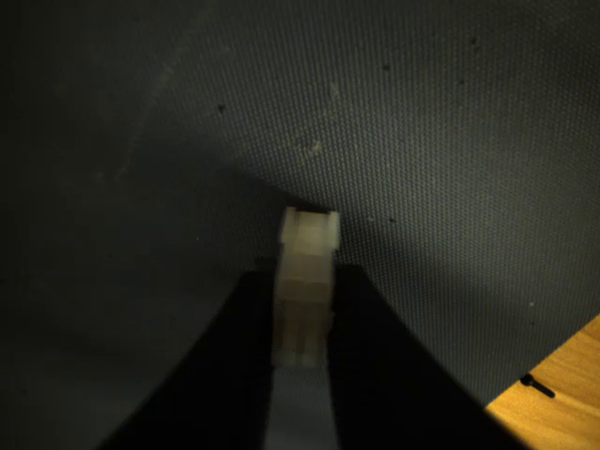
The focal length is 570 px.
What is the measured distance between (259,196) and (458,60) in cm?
5.1

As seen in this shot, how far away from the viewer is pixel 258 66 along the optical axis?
11.4cm

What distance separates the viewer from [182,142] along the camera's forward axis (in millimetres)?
122

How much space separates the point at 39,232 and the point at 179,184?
0.036 meters

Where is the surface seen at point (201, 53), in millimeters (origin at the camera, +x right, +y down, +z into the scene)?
(-20, -34, 113)

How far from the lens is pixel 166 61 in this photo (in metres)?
0.114

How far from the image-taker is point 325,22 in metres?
0.110

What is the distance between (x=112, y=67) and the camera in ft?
0.376

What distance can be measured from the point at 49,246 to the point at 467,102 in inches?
3.94

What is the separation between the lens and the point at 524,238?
13.4 cm

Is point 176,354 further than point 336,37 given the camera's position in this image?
Yes

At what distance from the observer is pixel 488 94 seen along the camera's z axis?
11.7 cm

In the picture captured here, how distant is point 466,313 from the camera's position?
144 millimetres

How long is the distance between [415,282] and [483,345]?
2.8cm

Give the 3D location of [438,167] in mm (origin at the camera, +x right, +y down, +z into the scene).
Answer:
(30, -13, 125)

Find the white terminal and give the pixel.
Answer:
[306,286]
